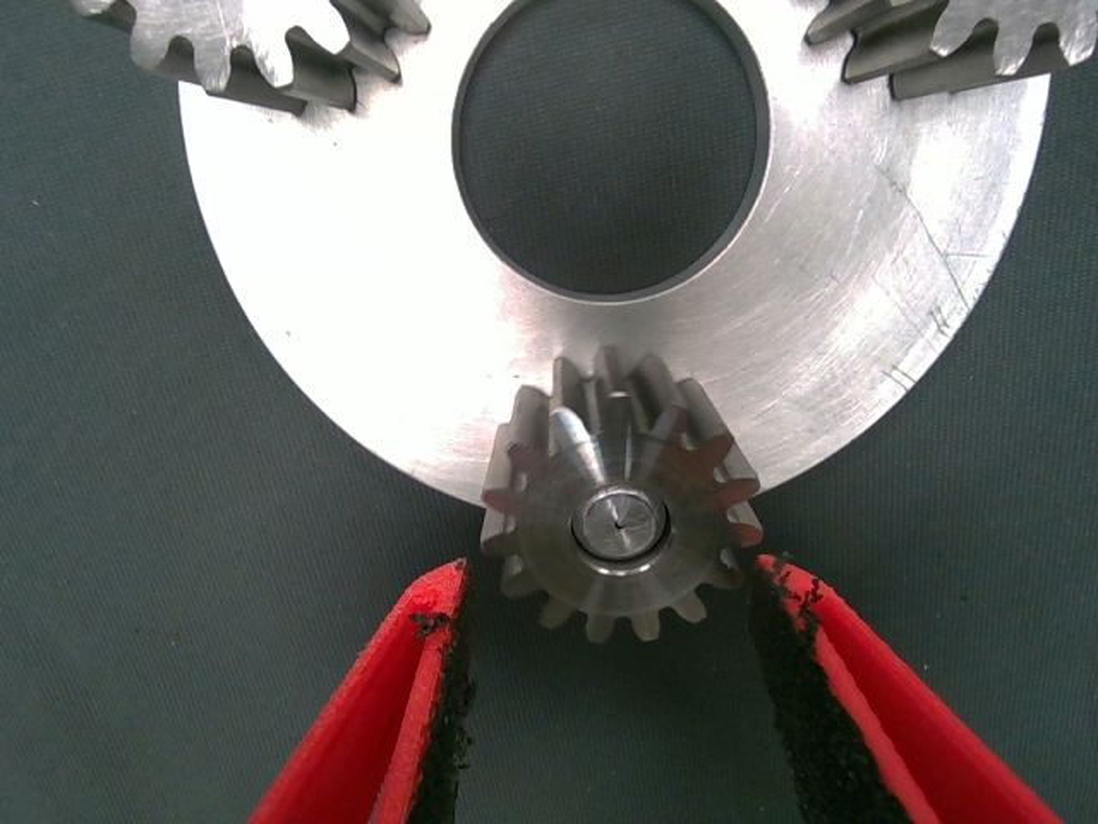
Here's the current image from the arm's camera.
Operator: Which one is more in the foreground, the larger gear located at column 283, row 55 or the round metal plate?
Robot: the larger gear
Operator: I'm about to grab the small round feature located at column 620, row 524. How wide is it?
Robot: roughly 1.3 cm
Operator: How far into the scene is the smaller gear located at column 620, row 488, counting from the camera?
Robot: roughly 9.2 cm
Operator: need distance the small round feature located at column 620, row 524 to the round metal plate located at column 863, row 249
Robot: roughly 6.2 cm
